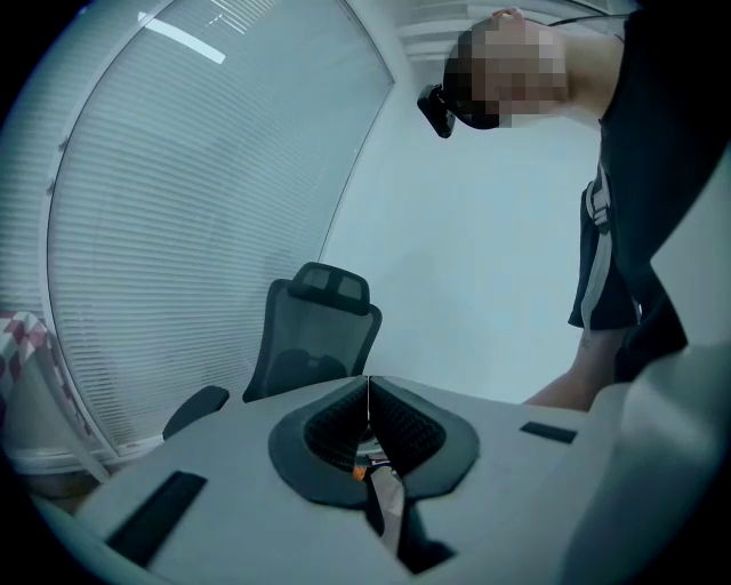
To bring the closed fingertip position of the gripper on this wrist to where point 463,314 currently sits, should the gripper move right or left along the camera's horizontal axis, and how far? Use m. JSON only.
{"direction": "right", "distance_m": 0.471}

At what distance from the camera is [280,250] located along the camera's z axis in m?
0.727

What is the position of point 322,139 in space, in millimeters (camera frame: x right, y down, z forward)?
(-206, -710, 643)

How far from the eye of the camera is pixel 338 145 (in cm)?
73.0

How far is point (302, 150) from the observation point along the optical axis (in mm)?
594

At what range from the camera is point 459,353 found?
780 mm

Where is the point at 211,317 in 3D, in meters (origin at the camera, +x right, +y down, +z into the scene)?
(-0.605, 0.103, 0.537)

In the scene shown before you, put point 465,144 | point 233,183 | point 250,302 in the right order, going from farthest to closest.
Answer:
point 465,144
point 250,302
point 233,183

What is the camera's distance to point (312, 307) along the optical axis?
0.734 metres

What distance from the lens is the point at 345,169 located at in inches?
33.28

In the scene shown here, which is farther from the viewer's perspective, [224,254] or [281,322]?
[281,322]

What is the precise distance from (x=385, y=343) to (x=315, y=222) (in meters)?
0.729

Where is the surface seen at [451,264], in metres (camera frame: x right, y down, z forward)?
(0.427, -0.132, 0.806)

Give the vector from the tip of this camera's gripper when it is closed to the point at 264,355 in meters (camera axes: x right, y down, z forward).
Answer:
(-0.422, 0.212, 0.505)

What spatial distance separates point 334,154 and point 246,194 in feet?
1.644

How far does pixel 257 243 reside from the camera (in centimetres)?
62.0

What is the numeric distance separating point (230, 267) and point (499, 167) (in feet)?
4.773

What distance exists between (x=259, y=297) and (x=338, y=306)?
36.8cm

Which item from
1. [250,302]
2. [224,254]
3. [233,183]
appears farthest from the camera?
[250,302]

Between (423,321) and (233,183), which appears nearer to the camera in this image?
(233,183)

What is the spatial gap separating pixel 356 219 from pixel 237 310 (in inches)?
29.69

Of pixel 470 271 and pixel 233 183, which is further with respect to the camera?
pixel 470 271

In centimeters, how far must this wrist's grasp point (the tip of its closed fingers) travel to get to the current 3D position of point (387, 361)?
83.3

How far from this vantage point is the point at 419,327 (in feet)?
2.744

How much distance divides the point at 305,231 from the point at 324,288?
1.033 feet

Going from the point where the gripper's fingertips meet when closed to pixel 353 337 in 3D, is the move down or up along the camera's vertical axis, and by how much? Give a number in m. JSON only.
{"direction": "down", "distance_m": 0.160}

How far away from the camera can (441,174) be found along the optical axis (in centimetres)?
81.6
